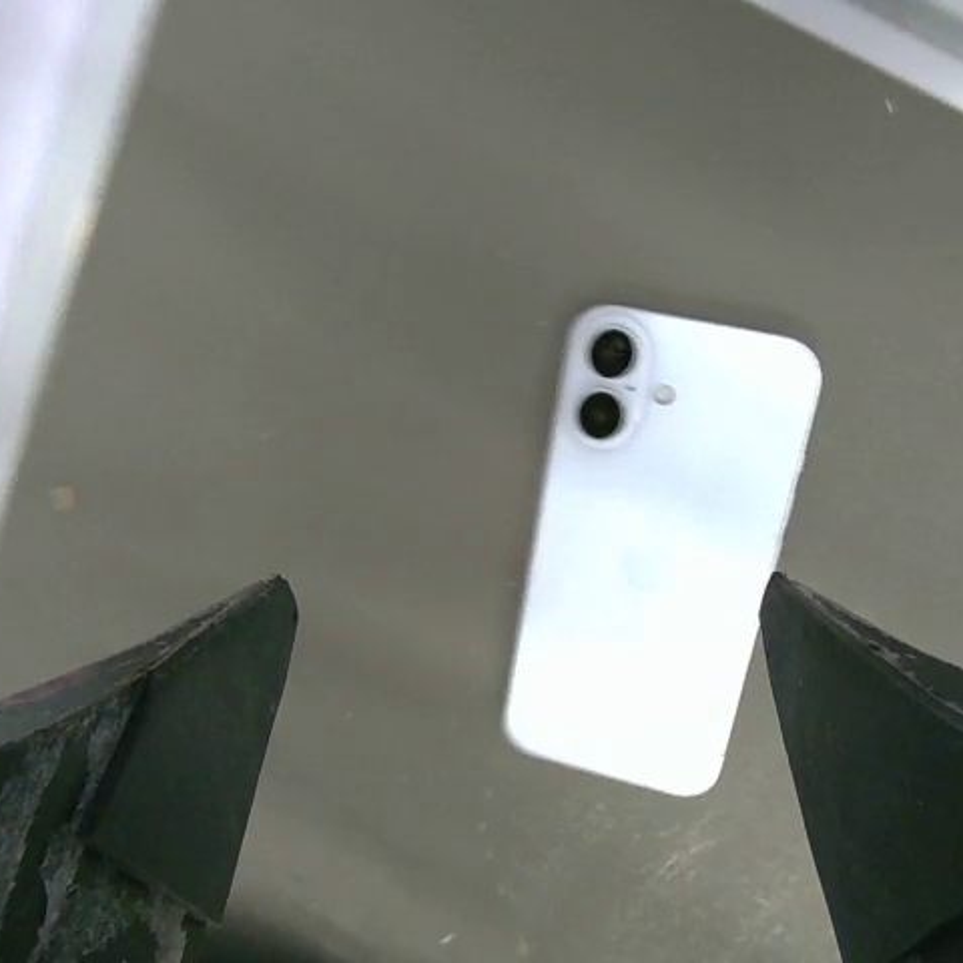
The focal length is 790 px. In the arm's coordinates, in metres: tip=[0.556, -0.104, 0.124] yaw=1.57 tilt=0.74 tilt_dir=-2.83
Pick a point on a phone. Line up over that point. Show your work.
Phone: at (683, 416)
Going straight down, the gripper lands at: (613, 503)
Error right in the image ≈ 0.019 m
Error up in the image ≈ 0.026 m
Image right, in the arm's axes = (cos(yaw), sin(yaw)) = (cos(1.57), sin(1.57)) = (0.001, 1.000)
Image up, in the arm's axes = (-sin(yaw), cos(yaw)) = (-1.000, 0.001)
Move = error right × image right + error up × image up = 0.019 × (0.001, 1.000) + 0.026 × (-1.000, 0.001) = (-0.026, 0.019) m
Goal = tip + move = (0.556, -0.104) + (-0.026, 0.019) = (0.530, -0.085) m
Distance to move = √((-0.026)² + 0.019²) = 0.032 m
Lined up before the move (within 0.02 m)? 0.032 ≥ 0.02, so no
